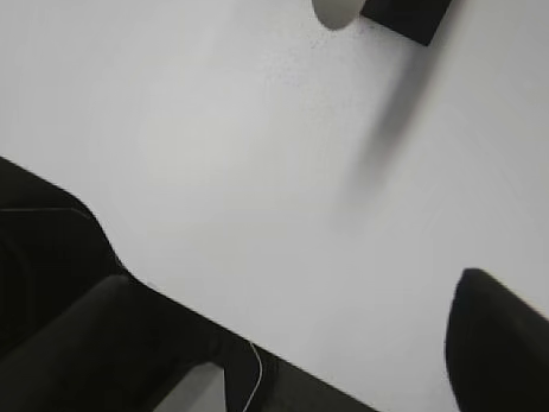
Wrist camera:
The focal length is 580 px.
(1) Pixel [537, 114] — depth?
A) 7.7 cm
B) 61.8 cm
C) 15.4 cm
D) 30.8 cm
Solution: D
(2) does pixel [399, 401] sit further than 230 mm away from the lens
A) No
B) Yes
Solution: B
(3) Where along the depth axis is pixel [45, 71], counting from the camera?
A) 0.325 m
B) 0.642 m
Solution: A
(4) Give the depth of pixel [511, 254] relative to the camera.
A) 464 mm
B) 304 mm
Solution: B
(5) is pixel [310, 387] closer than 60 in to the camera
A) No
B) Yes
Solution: B
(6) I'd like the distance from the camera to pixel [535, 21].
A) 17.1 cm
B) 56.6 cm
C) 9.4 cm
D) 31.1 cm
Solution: D
